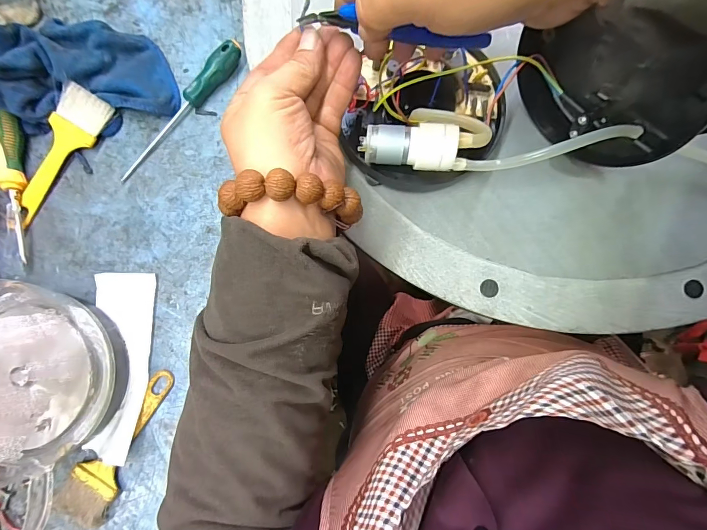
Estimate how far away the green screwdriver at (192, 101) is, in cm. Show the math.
Opposite edges: (239, 44), (121, 182)
True span parallel to the image plane ≈ 17.0 cm
Span in the image = sqrt((239 - 121)^2 + (182 - 44)^2) = 182 px
Focal length ≈ 370 px
Distance from the camera = focal length * true span / span in the image = 370 * 17.0 / 182 = 34.6 cm
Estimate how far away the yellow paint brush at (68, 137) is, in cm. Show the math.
Opposite edges: (108, 103), (24, 227)
True span parallel to the image plane ≈ 14.0 cm
Span in the image = sqrt((108 - 24)^2 + (227 - 103)^2) = 150 px
Distance from the camera = focal length * true span / span in the image = 370 * 14.0 / 150 = 34.5 cm
